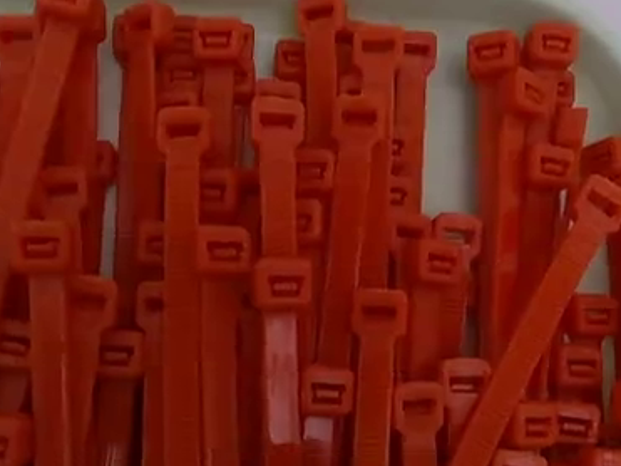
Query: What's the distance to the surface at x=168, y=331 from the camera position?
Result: 0.106 meters
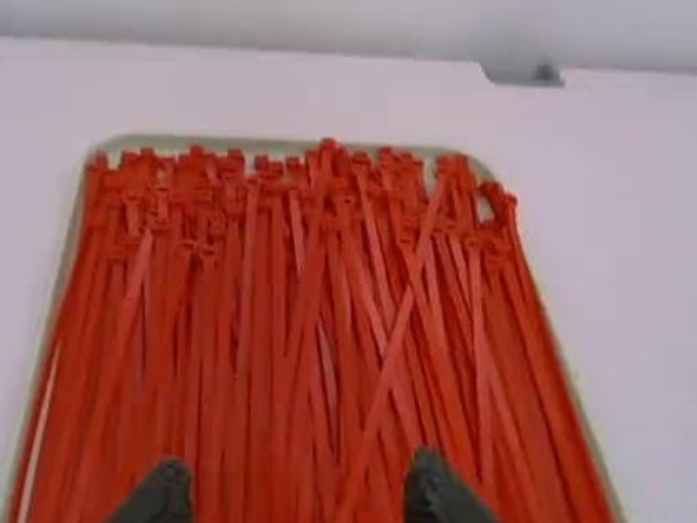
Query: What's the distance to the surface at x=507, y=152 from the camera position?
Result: 0.476 meters
